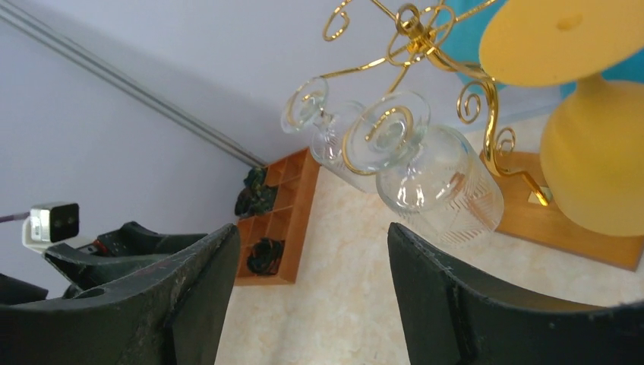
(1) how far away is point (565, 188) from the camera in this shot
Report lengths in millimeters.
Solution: 212 mm.
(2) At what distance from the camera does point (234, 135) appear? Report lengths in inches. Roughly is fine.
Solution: 36 in.
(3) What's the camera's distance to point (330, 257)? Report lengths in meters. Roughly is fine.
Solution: 0.68 m.
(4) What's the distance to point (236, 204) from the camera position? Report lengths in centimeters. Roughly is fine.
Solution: 95 cm.
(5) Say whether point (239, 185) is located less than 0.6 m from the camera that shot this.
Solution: No.
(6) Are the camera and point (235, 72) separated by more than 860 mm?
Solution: No.
